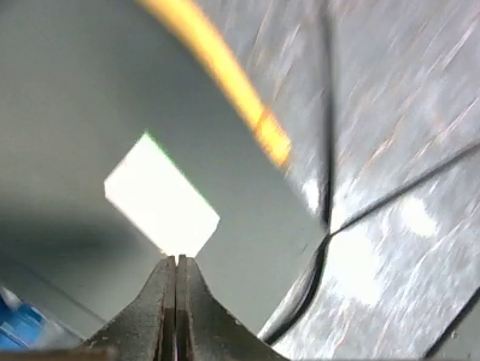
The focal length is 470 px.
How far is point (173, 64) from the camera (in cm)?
15.1
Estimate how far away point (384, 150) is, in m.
0.262
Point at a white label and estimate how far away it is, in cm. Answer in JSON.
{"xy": [148, 190], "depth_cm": 15.6}
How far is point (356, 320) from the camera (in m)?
0.286
